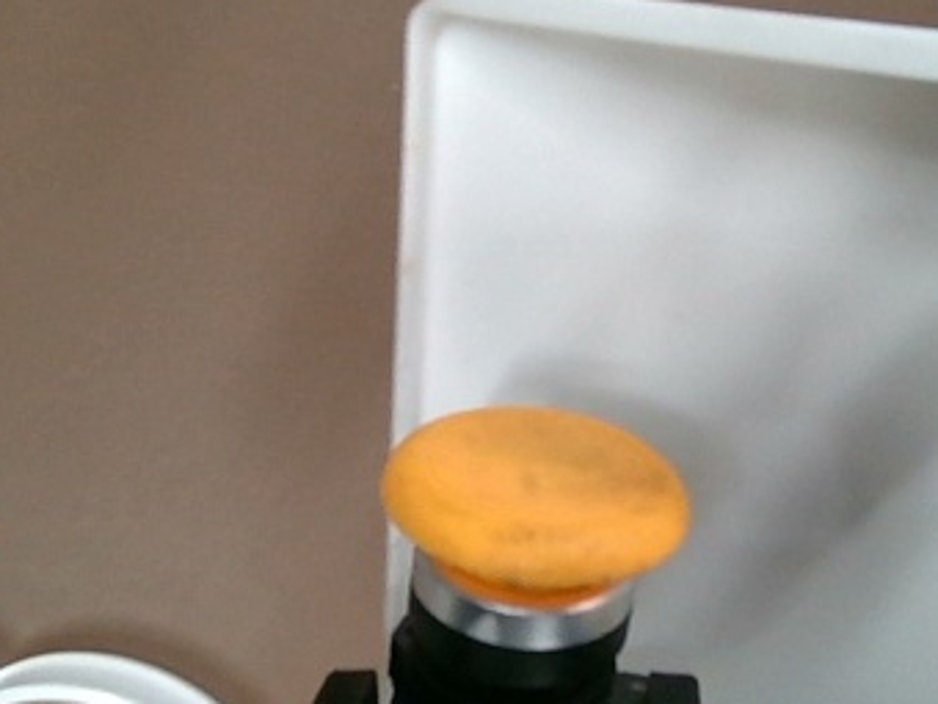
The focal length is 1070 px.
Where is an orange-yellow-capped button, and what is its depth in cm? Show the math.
Location: (539, 509)
Edges: (387, 506), (688, 506)
Size in pixels = 688 - 387 = 301 px
True size ≈ 3.8 cm
Distance from the camera = focal length * true size / size in pixels = 1070 * 3.8 / 301 = 13.5 cm
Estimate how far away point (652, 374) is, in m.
0.167
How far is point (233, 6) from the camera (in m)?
0.371
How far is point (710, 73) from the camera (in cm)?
14.4
